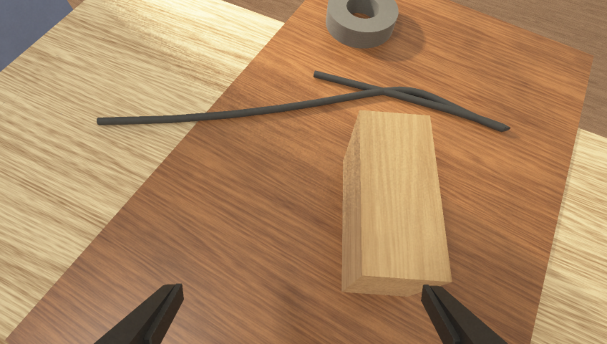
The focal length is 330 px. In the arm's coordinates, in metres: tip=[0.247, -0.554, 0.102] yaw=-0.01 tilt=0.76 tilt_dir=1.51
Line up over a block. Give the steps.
Block: at (392, 207)
Going straight down, the gripper lands at: (296, 308)
Error right in the picture ≈ 0.049 m
Error up in the picture ≈ 0.045 m
Picture right, in the arm's axes = (cos(yaw), sin(yaw)) = (cos(-0.01), sin(-0.01)) = (1.000, -0.010)
Picture up, in the arm's axes = (-sin(yaw), cos(yaw)) = (0.010, 1.000)
Move = error right × picture right + error up × picture up = 0.049 × (1.000, -0.010) + 0.045 × (0.010, 1.000) = (0.049, 0.045) m
Goal = tip + move = (0.247, -0.554) + (0.049, 0.045) = (0.296, -0.509) m
Distance to move = √(0.049² + 0.045²) = 0.067 m
Lined up before moving (within 0.02 m)? 0.067 ≥ 0.02, so no
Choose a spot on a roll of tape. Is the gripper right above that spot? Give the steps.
Roll of tape: at (360, 28)
Going straight down, the gripper lands at: (296, 308)
Error right in the picture ≈ 0.056 m
Error up in the picture ≈ 0.238 m
Picture right, in the arm's axes = (cos(yaw), sin(yaw)) = (cos(-0.01), sin(-0.01)) = (1.000, -0.010)
Picture up, in the arm's axes = (-sin(yaw), cos(yaw)) = (0.010, 1.000)
Move = error right × picture right + error up × picture up = 0.056 × (1.000, -0.010) + 0.238 × (0.010, 1.000) = (0.058, 0.237) m
Goal = tip + move = (0.247, -0.554) + (0.058, 0.237) = (0.305, -0.317) m
Distance to move = √(0.058² + 0.237²) = 0.244 m
Lined up (within 0.02 m)? 0.244 ≥ 0.02, so no
